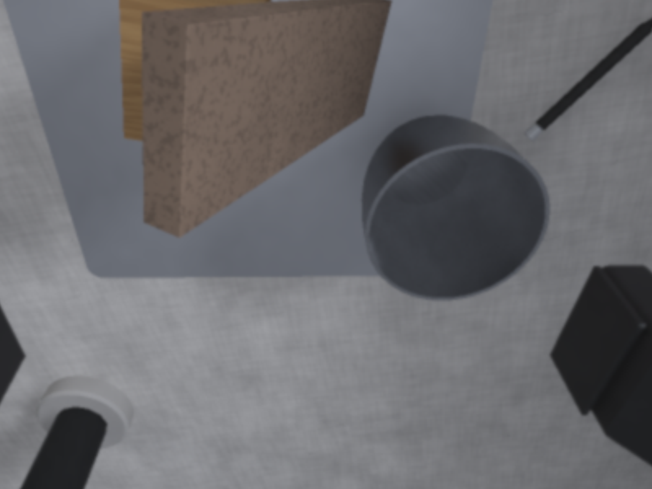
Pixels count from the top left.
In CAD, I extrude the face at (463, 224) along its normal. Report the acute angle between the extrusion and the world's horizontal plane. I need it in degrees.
14
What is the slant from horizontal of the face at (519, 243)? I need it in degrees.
89
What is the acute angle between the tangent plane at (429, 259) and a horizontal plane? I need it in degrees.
84
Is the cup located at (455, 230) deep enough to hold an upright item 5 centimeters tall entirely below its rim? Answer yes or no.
Yes.
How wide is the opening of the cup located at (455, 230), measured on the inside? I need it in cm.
9
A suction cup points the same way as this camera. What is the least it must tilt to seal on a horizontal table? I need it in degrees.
32
